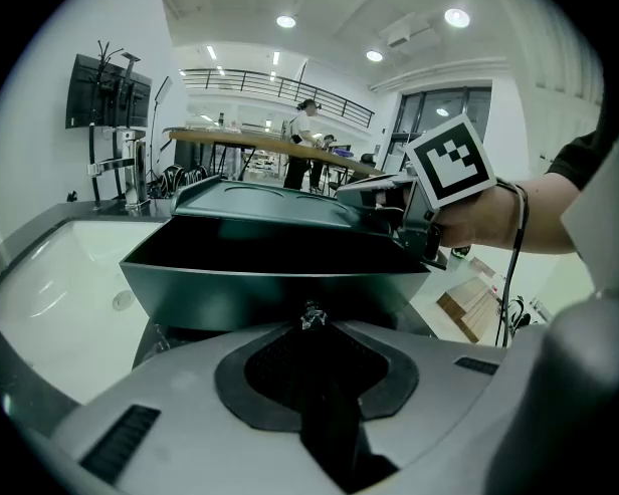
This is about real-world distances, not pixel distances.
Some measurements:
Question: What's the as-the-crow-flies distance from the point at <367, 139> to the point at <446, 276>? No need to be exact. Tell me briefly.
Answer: I'd say 6.0 meters.

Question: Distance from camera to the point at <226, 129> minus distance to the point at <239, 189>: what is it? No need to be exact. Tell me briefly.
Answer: Estimated 1.6 meters.

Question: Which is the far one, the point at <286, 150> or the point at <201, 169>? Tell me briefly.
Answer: That's the point at <201, 169>.

